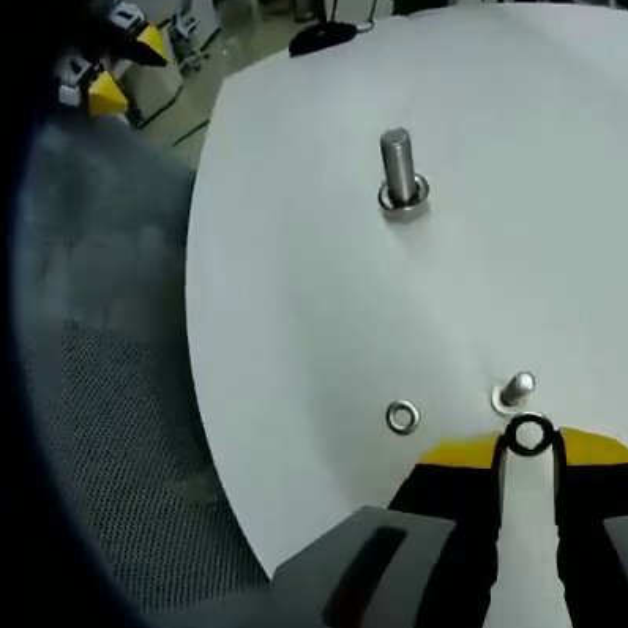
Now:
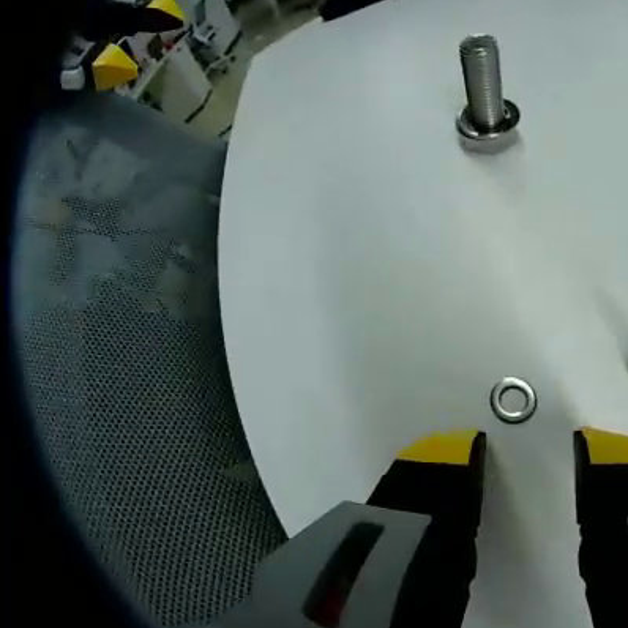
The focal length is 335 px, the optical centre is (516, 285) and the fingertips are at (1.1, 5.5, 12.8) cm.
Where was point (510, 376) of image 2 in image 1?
[401, 399]
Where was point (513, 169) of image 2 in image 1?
[421, 236]
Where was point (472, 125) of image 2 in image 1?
[390, 199]
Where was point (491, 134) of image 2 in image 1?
[405, 208]
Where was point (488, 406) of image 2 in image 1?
[385, 420]
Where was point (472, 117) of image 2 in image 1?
[390, 192]
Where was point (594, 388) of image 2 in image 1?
[463, 412]
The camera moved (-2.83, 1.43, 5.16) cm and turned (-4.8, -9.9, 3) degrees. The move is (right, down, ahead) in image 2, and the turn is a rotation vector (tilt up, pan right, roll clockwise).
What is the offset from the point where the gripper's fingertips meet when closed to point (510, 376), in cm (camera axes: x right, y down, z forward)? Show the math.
Same point in image 1: (401, 399)
Lens distortion: too large to triangulate
Depth ≈ 13.9 cm
Right of the camera = (x - centre x) * depth / focal length = (510 - 516) * 13.9 / 335 = -0.2 cm
Down from the camera = (y - centre y) * depth / focal length = (376 - 285) * 13.9 / 335 = 3.8 cm
Offset = (right, down, depth) - fingertips = (-0.2, 3.8, 13.9) - (1.1, 5.5, 12.8) = (-1.3, -1.7, 1.1) cm
Between the fingers? maybe
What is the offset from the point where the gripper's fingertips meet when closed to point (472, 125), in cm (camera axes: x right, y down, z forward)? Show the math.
Same point in image 1: (390, 199)
Lens distortion: too large to triangulate
Depth ≈ 17.2 cm
Right of the camera ≈ -2.5 cm
Down from the camera ≈ -9.0 cm
Offset = (right, down, depth) - fingertips = (-2.5, -9.0, 17.2) - (1.1, 5.5, 12.8) = (-3.6, -14.5, 4.4) cm
Between the fingers? no
